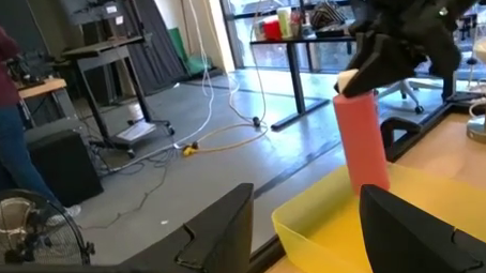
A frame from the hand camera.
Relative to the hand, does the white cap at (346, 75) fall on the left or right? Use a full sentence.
Relative to my fingers, the white cap at (346, 75) is on my right.
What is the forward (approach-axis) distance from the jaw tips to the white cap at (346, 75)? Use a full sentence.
In the pointing direction, the distance still to close between the jaws and the white cap at (346, 75) is 12.4 in.
